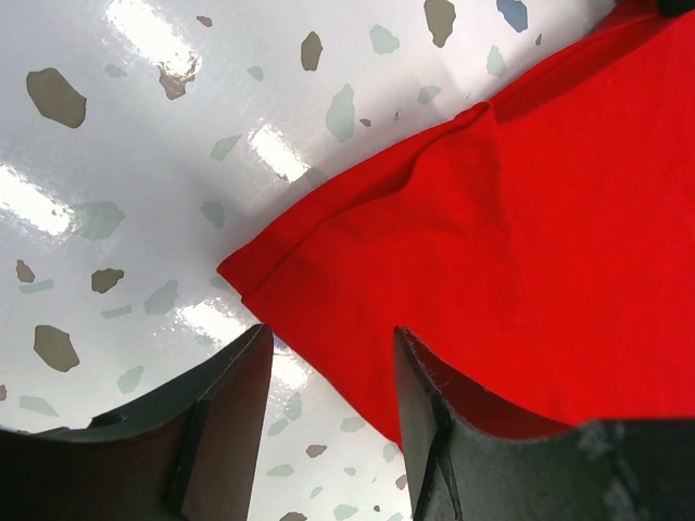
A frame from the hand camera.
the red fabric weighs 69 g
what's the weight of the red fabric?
The red fabric weighs 69 g.

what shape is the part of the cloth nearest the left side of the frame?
a pointed corner

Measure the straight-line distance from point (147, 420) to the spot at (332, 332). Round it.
Roughly 13 cm.

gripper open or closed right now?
The gripper is open, with a clear gap between its two fingers.

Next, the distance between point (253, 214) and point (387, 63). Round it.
Roughly 8 cm.

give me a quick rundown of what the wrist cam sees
A red piece of fabric, partly folded over along one edge, lies on a glossy white speckled surface and runs out of frame on the right. Two dark gripper fingers come in from the bottom, and bright light reflections show on the surface.

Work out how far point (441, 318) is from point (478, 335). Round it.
Roughly 3 cm.

